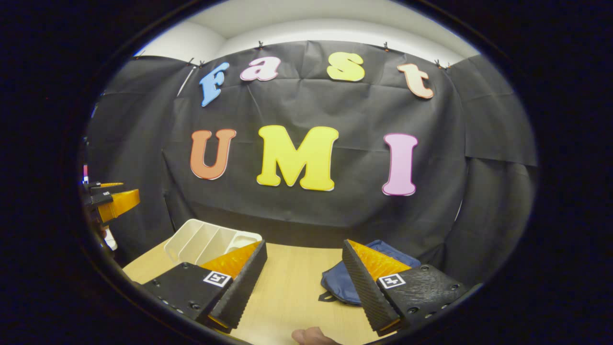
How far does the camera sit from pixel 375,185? 64.7cm.
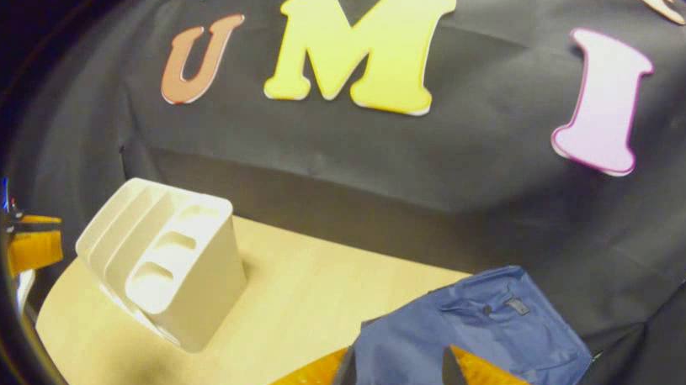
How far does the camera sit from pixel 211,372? 32.0cm.
